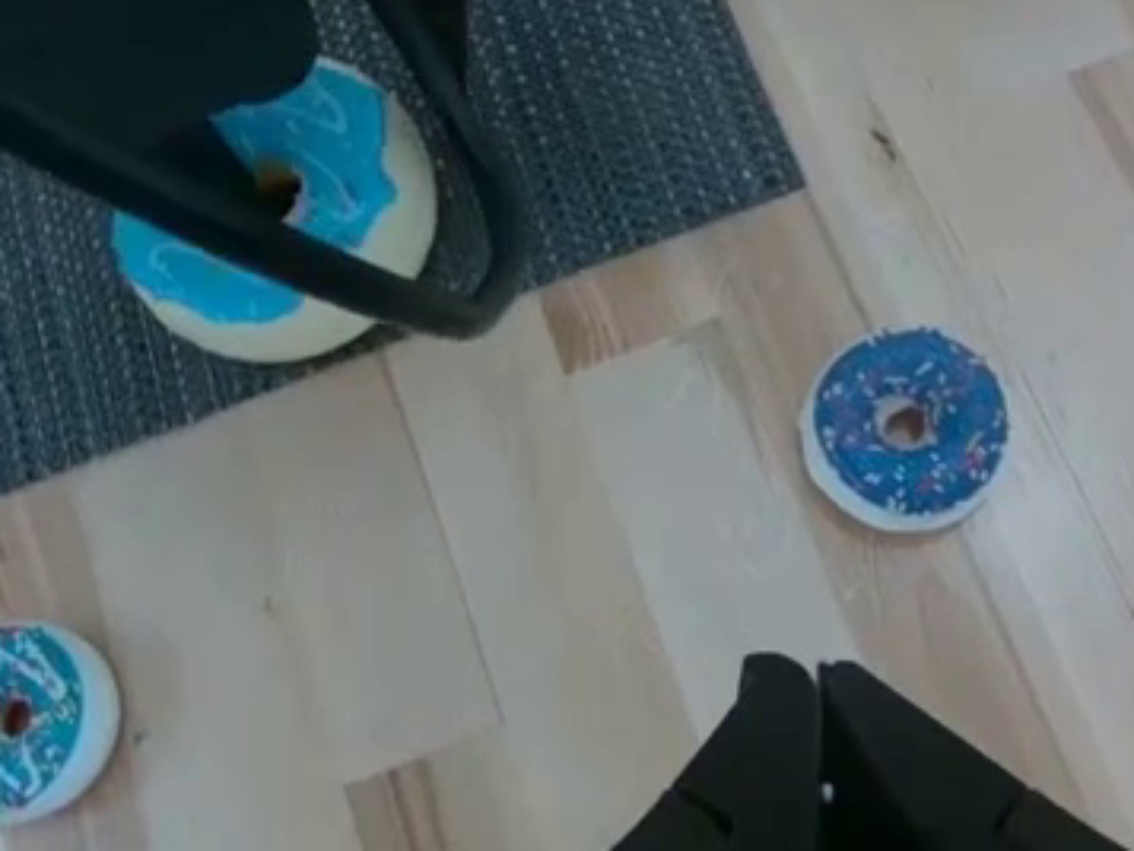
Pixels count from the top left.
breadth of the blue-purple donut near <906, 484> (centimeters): 4.6
